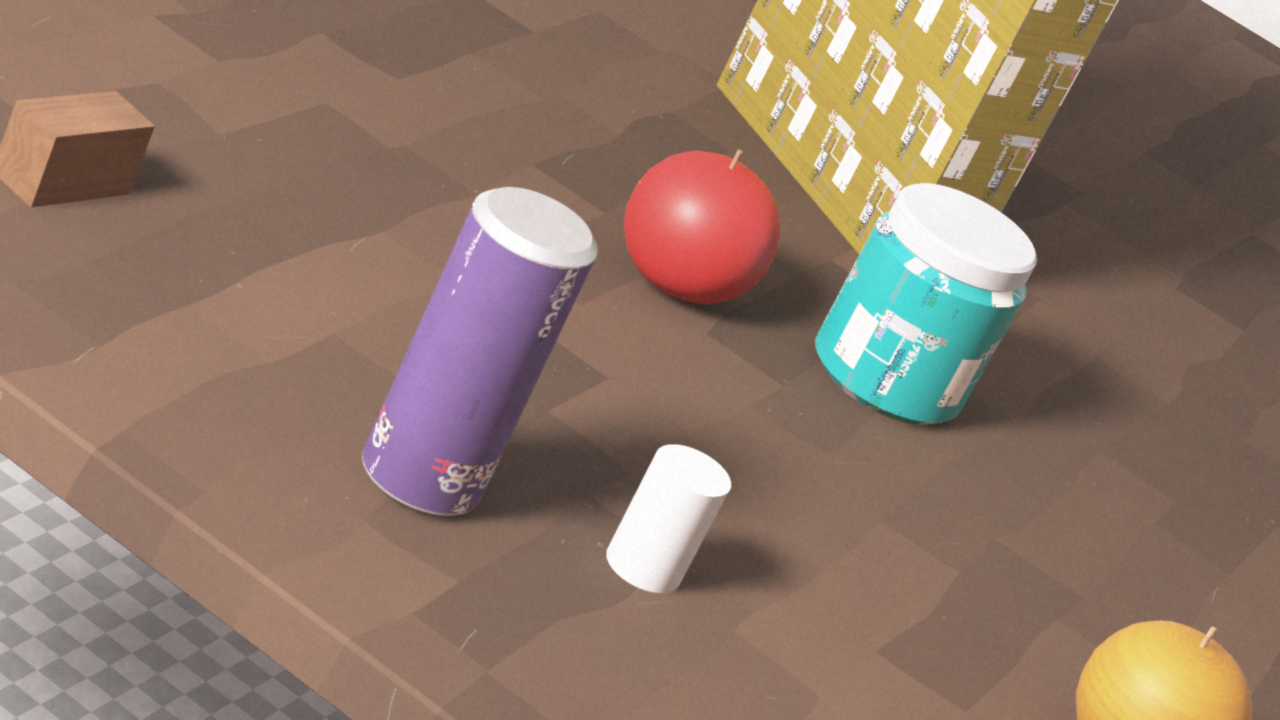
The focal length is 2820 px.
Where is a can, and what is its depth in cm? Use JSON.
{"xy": [479, 351], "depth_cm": 111.6}
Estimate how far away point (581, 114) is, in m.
1.55
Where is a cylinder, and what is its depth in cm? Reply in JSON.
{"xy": [668, 518], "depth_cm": 116.4}
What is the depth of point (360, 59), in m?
1.49
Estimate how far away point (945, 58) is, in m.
1.50
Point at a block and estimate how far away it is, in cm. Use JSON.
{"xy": [73, 148], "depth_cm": 122.9}
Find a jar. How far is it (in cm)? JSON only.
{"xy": [926, 304], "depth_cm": 136.6}
